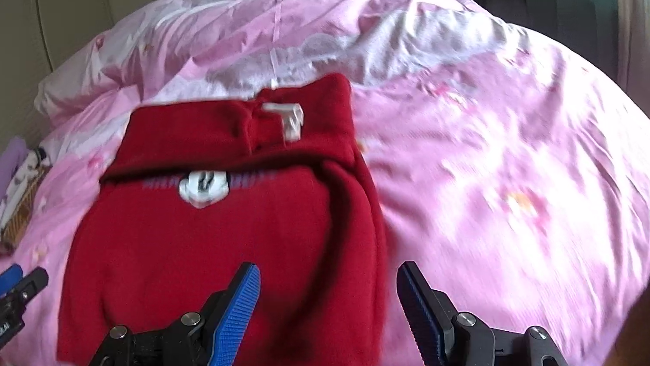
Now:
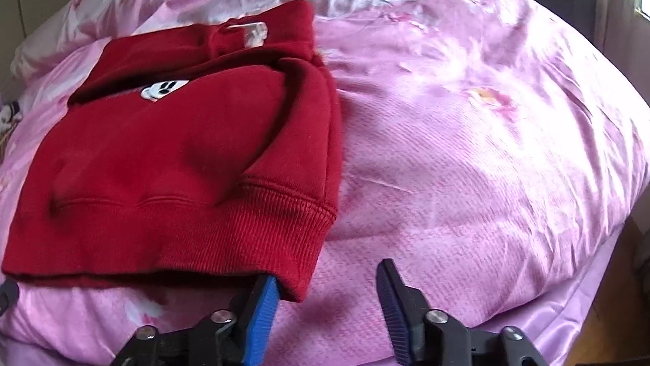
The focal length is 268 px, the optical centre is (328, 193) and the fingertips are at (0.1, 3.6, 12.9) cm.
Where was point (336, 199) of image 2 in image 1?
[381, 345]
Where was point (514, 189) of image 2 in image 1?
[535, 315]
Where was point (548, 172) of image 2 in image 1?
[572, 282]
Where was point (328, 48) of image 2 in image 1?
[368, 137]
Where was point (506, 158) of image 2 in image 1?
[534, 286]
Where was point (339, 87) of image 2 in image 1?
[383, 204]
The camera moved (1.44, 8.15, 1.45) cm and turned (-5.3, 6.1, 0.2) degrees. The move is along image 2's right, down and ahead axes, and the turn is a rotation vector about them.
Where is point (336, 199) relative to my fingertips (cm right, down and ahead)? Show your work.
Match in image 1: (381, 345)
Lens distortion: too large to triangulate
Estimated depth ≈ 14.3 cm
Right of the camera = (x - centre x) × depth / focal length = (336 - 328) × 14.3 / 268 = 0.4 cm
Down from the camera = (y - centre y) × depth / focal length = (199 - 193) × 14.3 / 268 = 0.3 cm
From the fingertips = (right, down, depth) - fingertips = (0.4, 0.3, 14.3) - (0.1, 3.6, 12.9) = (0.3, -3.3, 1.4) cm
Would closing now pinch that exact spot? no
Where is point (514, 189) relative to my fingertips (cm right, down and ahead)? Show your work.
Match in image 1: (535, 315)
Lens distortion: too large to triangulate
Estimated depth ≈ 15.4 cm
Right of the camera ≈ 12.9 cm
Down from the camera ≈ -0.2 cm
From the fingertips = (right, down, depth) - fingertips = (12.9, -0.2, 15.4) - (0.1, 3.6, 12.9) = (12.8, -3.8, 2.5) cm
Would closing now pinch that exact spot? no
